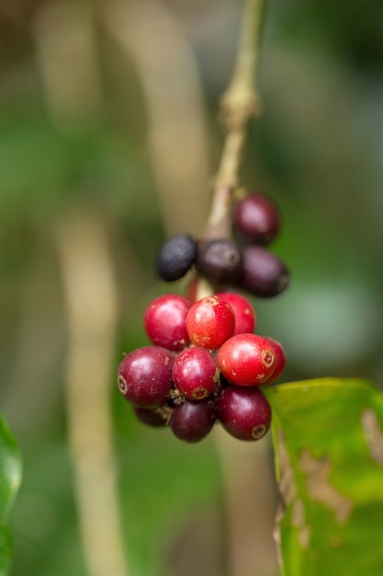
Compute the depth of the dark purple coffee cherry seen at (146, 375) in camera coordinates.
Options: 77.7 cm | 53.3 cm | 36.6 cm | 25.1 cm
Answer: 25.1 cm
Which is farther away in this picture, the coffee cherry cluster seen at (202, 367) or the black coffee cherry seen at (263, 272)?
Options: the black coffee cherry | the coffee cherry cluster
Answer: the black coffee cherry
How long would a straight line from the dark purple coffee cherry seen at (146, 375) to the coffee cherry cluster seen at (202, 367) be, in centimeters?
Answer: 1.4 cm
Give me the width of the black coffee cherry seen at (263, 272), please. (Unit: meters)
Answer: 0.013 m
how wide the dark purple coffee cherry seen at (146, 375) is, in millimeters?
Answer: 14 mm
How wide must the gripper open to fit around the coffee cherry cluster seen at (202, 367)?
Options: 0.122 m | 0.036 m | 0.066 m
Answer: 0.036 m
